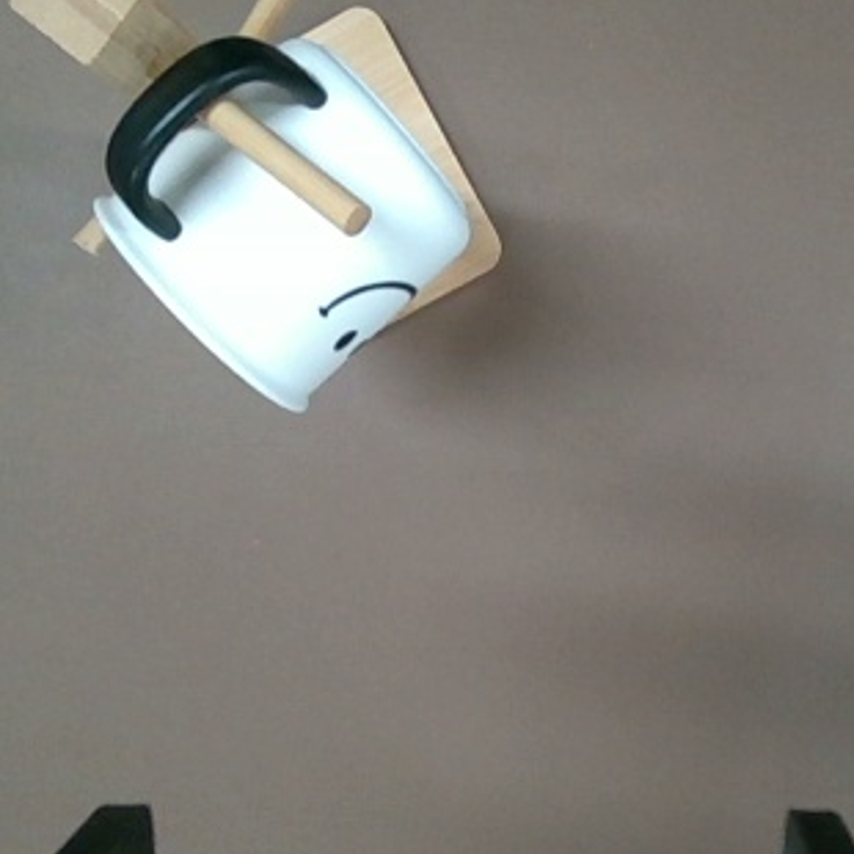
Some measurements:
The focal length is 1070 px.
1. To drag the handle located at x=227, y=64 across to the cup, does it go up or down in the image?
down
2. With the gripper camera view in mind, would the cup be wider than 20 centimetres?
No.
